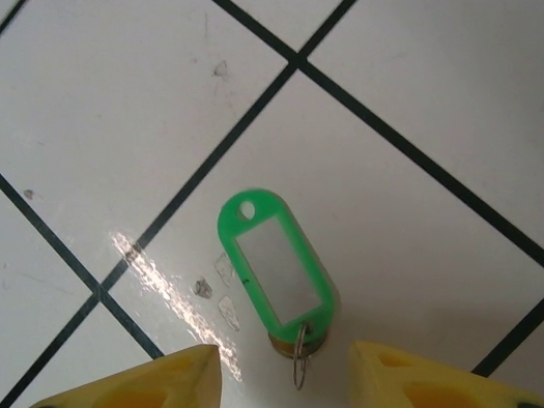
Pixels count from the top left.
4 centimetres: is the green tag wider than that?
No
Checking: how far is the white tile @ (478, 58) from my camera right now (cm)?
12
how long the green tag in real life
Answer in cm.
5
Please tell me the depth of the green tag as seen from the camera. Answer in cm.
12
